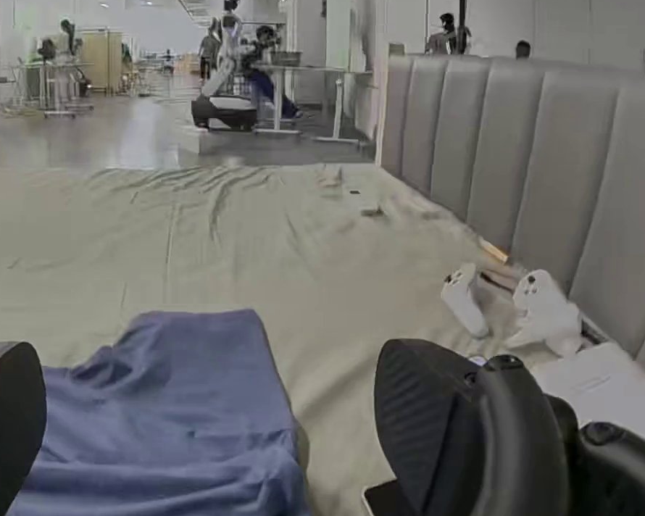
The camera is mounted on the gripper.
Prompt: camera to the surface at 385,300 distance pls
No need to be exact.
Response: The camera is 61 centimetres from the surface at 385,300.

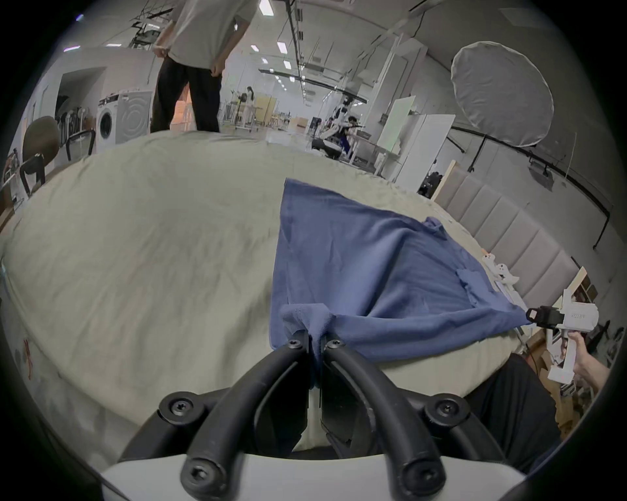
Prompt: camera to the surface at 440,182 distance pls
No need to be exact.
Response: The camera is 115 centimetres from the surface at 440,182.

